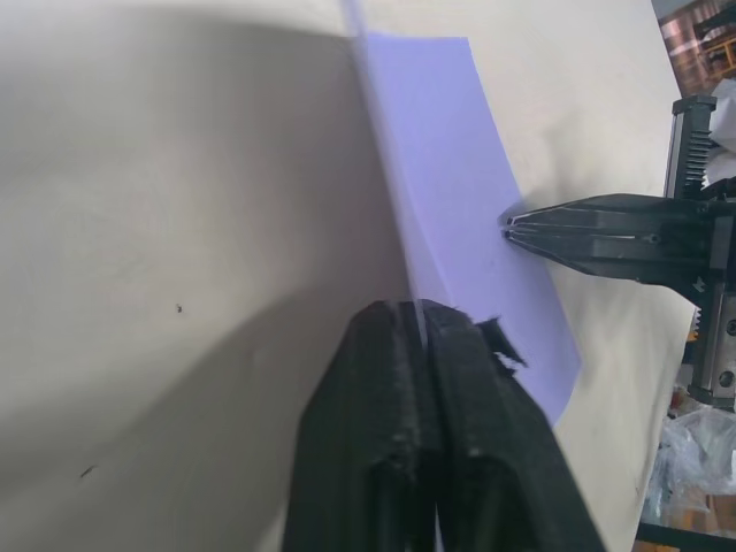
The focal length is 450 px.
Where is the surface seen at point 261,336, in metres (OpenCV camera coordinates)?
(-0.021, 0.012, 0.089)

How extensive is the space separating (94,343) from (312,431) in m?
0.038

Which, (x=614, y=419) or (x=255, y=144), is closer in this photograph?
(x=255, y=144)

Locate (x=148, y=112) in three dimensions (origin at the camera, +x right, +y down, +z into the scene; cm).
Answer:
(-4.0, -3.0, 8.3)

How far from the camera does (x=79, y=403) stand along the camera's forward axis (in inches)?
2.68

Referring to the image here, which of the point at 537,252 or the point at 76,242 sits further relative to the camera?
the point at 537,252

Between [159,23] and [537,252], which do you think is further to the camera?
[537,252]

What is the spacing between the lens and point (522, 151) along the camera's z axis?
0.185 m

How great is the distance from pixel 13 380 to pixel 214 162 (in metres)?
0.049

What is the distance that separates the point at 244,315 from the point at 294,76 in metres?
0.058

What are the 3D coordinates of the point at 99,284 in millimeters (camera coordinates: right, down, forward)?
(-43, 2, 72)

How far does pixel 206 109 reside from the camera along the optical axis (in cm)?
9.0

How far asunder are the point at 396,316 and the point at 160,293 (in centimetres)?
4.1

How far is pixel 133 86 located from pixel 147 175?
17 mm

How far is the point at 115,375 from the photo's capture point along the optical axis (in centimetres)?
7.2

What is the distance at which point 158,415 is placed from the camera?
0.075 metres

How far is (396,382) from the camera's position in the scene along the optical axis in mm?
64

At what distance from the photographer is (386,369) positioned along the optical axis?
0.066m

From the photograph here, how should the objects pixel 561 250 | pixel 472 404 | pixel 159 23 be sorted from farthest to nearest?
pixel 561 250, pixel 159 23, pixel 472 404

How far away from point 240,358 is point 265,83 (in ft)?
0.198

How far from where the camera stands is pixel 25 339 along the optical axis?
65 millimetres

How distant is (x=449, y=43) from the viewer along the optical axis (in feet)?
0.500

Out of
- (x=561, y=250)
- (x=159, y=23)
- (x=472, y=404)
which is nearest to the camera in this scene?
(x=472, y=404)
